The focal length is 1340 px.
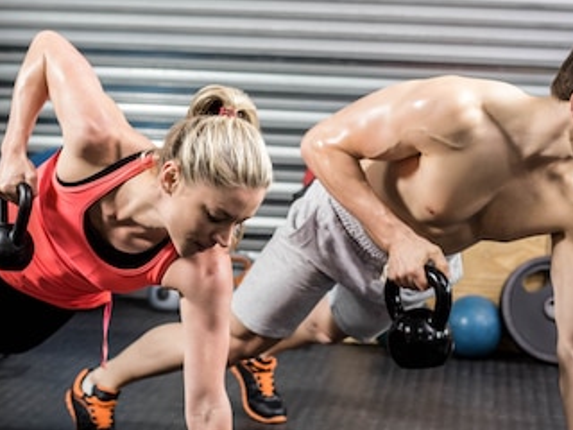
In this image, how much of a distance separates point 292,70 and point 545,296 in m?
1.45

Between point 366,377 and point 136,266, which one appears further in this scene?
point 366,377

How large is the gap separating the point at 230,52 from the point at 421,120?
2.84 meters

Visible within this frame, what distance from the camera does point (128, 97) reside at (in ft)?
18.1

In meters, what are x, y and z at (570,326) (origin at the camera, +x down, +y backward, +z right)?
(0.22, -2.69, 0.57)

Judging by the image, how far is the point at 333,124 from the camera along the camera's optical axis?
2761 millimetres

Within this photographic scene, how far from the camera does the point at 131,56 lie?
549cm

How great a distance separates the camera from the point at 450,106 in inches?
106

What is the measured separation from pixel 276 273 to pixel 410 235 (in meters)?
0.58

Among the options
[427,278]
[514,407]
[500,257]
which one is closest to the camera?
[427,278]

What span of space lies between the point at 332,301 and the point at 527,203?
705 millimetres

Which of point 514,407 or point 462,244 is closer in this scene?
point 462,244

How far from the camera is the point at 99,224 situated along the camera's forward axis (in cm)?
261

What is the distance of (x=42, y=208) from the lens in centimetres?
265

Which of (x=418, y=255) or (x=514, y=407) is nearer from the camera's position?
(x=418, y=255)

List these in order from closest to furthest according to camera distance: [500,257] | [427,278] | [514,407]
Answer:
[427,278] → [514,407] → [500,257]

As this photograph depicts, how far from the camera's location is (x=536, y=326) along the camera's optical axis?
183 inches

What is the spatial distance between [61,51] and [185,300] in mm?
608

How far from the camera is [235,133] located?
2.16 metres

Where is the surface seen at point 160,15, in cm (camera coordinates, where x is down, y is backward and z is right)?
(-81, -547, -51)

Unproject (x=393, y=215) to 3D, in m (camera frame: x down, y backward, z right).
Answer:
(0.00, -2.63, 0.21)

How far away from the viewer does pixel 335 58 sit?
17.8 ft

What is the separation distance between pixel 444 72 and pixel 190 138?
131 inches
